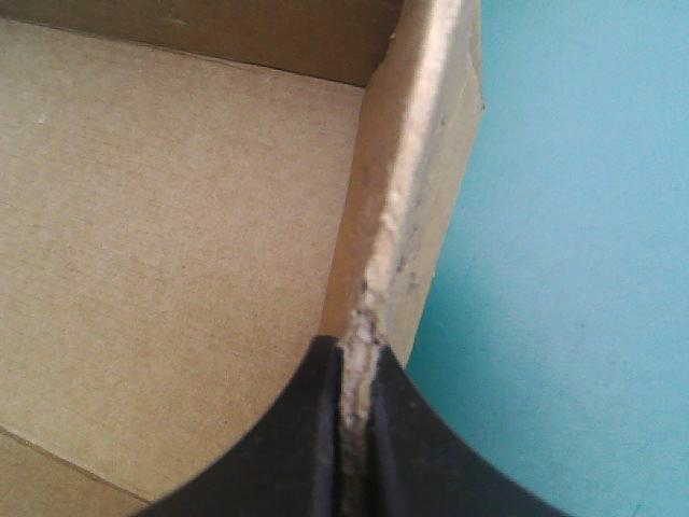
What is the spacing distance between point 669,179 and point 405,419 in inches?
14.22

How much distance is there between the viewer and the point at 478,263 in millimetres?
382

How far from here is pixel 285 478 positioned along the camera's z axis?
0.218 feet

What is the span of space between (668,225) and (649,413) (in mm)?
123

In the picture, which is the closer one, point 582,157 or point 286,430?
point 286,430

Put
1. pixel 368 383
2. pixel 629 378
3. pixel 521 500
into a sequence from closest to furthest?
pixel 521 500, pixel 368 383, pixel 629 378

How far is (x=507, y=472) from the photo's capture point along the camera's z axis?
1.119 ft

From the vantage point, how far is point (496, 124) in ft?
1.330

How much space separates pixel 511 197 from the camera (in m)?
0.388

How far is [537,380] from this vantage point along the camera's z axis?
35.2 centimetres

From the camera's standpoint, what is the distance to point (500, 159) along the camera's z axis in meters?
0.399

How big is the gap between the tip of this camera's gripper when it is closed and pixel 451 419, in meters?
0.262

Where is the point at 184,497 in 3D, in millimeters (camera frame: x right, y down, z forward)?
(-18, 30, 62)

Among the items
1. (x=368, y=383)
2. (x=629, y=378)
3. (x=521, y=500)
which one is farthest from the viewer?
(x=629, y=378)

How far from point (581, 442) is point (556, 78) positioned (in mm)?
258

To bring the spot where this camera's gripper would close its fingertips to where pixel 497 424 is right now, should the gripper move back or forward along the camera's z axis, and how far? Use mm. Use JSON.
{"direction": "forward", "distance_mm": 227}

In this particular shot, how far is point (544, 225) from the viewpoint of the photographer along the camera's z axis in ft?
1.239

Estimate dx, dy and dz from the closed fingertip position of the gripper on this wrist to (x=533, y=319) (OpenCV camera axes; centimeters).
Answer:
(12.8, 2.6, 24.1)

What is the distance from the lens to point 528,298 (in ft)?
1.205

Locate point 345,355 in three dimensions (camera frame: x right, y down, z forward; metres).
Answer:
(0.000, 0.024, 0.105)

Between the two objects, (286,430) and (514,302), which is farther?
(514,302)

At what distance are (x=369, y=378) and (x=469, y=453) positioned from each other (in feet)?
0.086

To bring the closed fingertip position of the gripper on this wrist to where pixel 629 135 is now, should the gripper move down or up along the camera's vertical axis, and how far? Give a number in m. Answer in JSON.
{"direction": "up", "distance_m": 0.102}

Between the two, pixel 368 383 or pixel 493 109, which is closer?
pixel 368 383

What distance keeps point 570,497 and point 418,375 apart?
0.115 m

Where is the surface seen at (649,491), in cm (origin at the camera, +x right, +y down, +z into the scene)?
(18.3, 15.4, 32.0)
